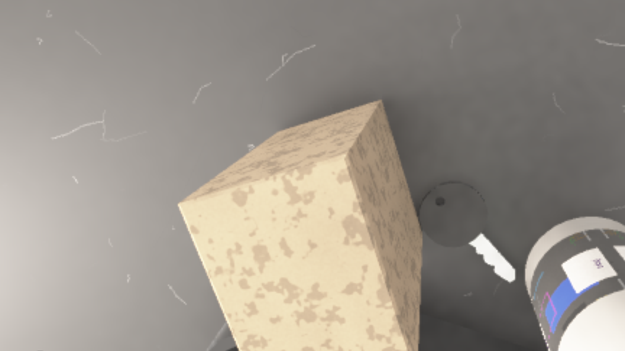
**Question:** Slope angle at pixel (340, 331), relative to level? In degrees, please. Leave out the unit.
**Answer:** 0

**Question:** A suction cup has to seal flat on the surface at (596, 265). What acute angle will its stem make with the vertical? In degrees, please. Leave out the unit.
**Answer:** 90

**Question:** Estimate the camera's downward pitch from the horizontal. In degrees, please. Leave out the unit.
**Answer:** 72

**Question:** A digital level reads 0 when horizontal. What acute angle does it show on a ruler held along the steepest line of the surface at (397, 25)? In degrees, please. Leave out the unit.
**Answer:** 0

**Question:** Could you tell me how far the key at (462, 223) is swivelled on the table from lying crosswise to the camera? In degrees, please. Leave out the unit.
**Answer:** 26

